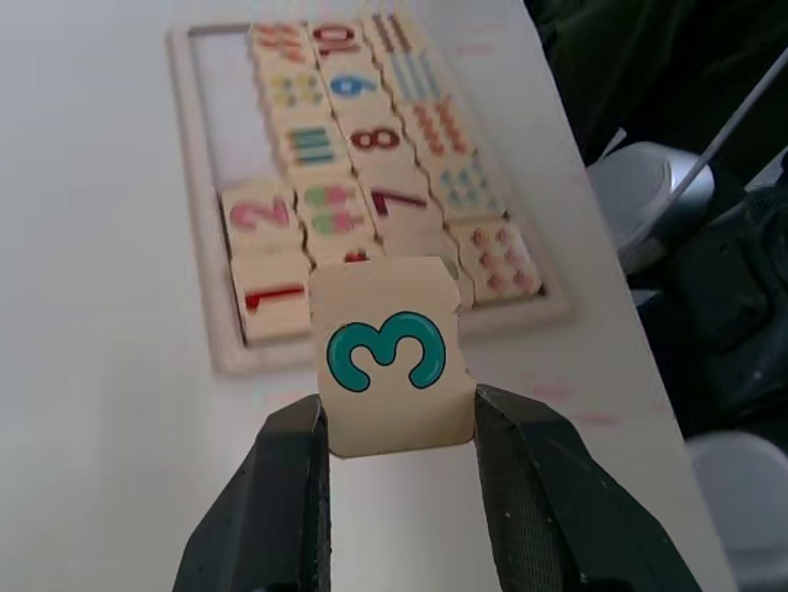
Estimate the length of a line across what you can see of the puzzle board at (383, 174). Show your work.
Physical span ≈ 13.2 cm
Endpoints: (189, 203), (496, 158)
Apparent span = √((496 − 189)² + (203 − 158)²) = 310 px
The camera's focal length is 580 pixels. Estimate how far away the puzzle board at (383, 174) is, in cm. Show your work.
Distance from the camera = focal length × physical span ÷ apparent span = 580 × 13.2 ÷ 310 = 24.7 cm
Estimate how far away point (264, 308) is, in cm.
19.9
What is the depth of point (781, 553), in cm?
29.3
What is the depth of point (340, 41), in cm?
28.1
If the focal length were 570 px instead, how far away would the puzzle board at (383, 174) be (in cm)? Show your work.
Distance from the camera = focal length × physical span ÷ apparent span = 570 × 13.2 ÷ 310 = 24.3 cm
